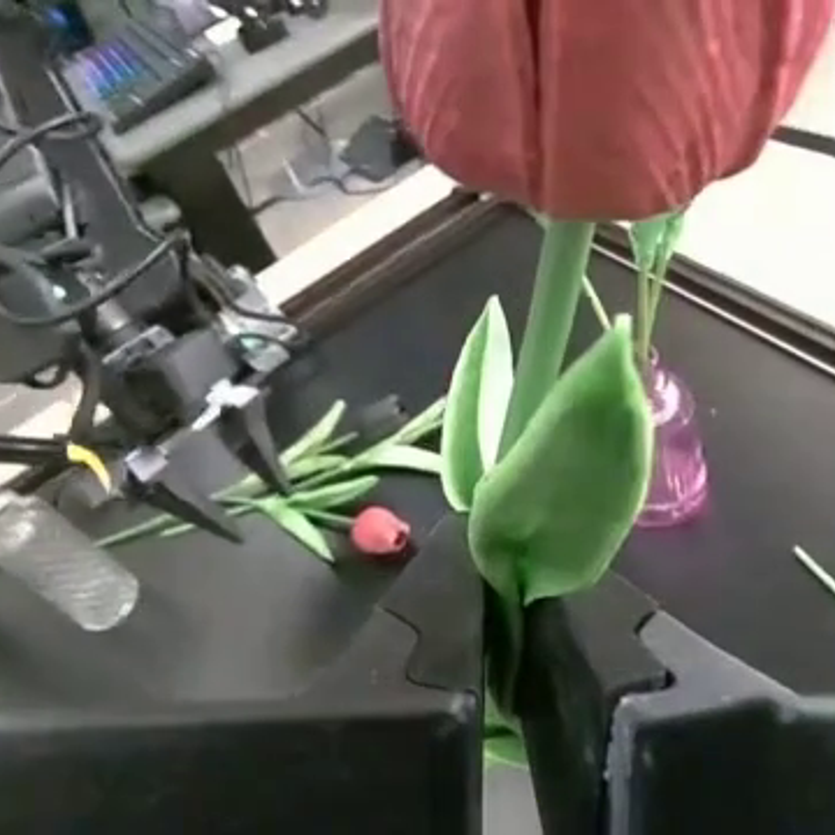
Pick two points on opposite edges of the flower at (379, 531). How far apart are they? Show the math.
Actual span ≈ 4.3 cm
Opposite edges: (351, 531), (409, 531)
Span in pixels = 409 - 351 = 58 px
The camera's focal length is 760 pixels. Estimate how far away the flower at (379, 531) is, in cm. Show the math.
Depth = focal length · actual span / span in pixels = 760 · 4.3 / 58 = 56.3 cm
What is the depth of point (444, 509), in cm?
57.6
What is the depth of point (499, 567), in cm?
8.2
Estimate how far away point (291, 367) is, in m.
0.767
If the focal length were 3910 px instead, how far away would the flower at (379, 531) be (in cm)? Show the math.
Depth = focal length · actual span / span in pixels = 3910 · 4.3 / 58 = 289.9 cm
